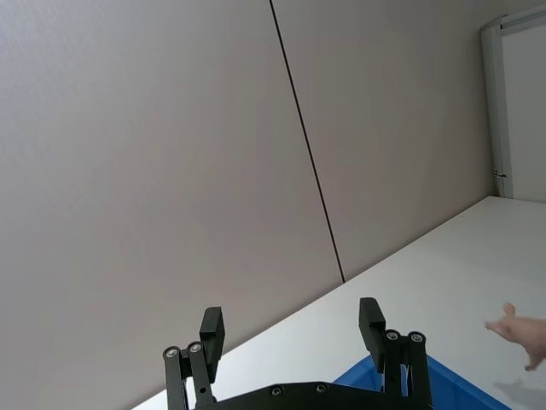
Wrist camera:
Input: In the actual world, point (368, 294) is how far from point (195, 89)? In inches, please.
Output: 16 inches
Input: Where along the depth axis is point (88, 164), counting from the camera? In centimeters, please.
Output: 40 centimeters
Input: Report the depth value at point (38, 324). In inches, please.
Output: 16 inches
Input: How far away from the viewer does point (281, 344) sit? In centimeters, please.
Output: 50 centimeters
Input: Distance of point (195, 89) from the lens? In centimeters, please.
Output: 45 centimeters
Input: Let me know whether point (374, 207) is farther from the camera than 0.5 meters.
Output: Yes
